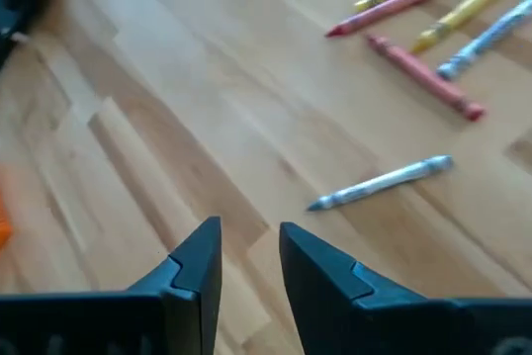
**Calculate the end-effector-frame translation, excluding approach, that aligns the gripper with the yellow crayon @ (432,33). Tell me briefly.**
Move the gripper 12.0 cm right and 7.1 cm up.

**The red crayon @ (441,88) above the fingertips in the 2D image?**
Yes.

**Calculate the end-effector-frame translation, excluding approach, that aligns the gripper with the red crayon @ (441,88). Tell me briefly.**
Move the gripper 12.2 cm right and 3.9 cm up.

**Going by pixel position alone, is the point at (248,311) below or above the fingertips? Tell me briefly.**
In the picture, the point at (248,311) is below the fingertips.

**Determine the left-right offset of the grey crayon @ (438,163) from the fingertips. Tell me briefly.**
11.6 cm right, approximately.

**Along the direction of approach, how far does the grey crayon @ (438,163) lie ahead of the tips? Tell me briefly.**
Still 8.7 cm.

